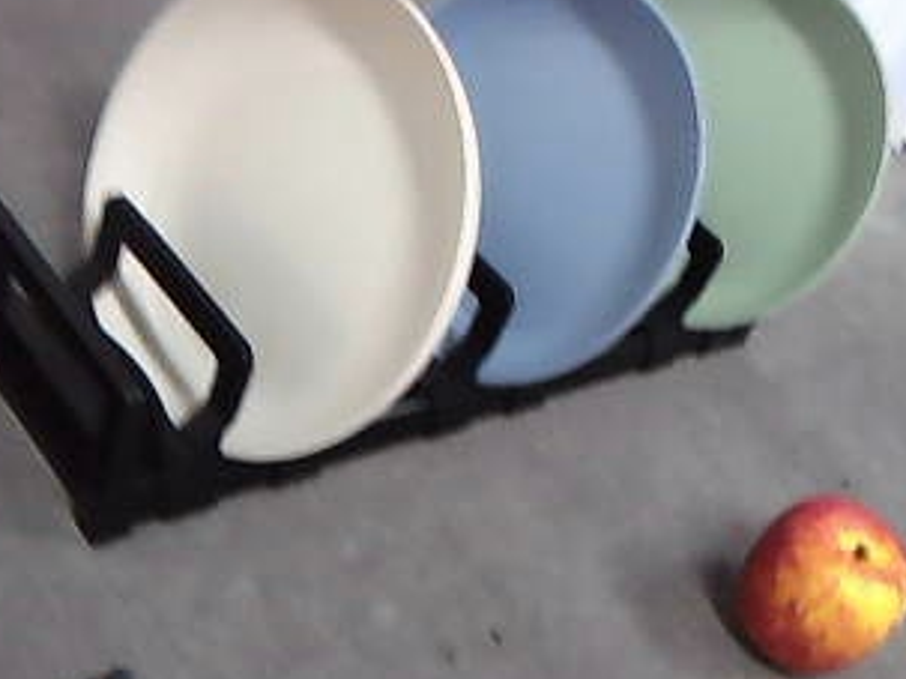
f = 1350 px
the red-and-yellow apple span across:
0.080 meters
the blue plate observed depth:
0.642 meters
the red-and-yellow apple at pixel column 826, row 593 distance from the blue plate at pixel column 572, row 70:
0.272 meters
